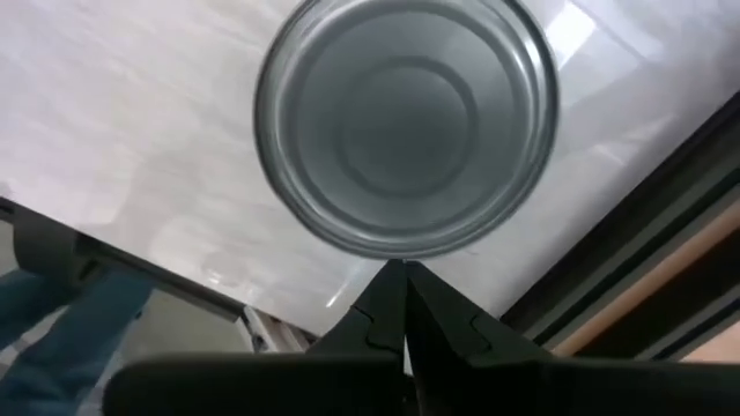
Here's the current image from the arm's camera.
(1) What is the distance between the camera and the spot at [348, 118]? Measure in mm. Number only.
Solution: 122
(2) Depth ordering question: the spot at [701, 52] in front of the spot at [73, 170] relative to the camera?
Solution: yes
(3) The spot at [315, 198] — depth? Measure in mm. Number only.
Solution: 133
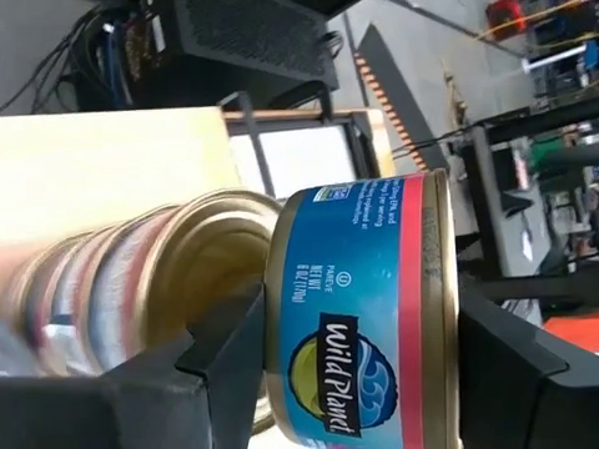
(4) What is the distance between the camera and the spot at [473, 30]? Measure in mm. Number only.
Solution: 4779
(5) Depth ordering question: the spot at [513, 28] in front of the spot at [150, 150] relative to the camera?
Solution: no
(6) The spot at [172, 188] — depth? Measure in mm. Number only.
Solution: 317
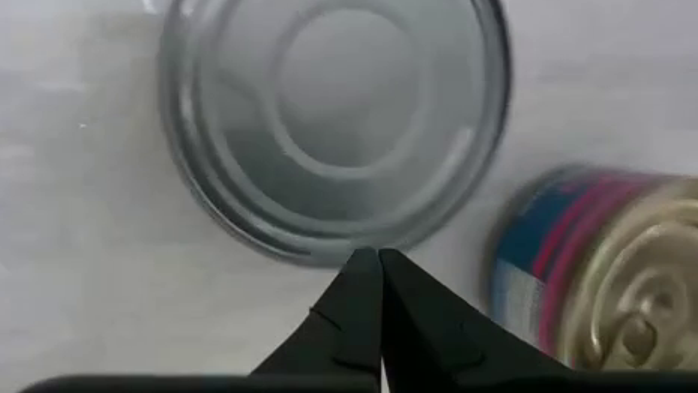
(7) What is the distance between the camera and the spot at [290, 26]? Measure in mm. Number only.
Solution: 138
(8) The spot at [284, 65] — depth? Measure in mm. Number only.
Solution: 140
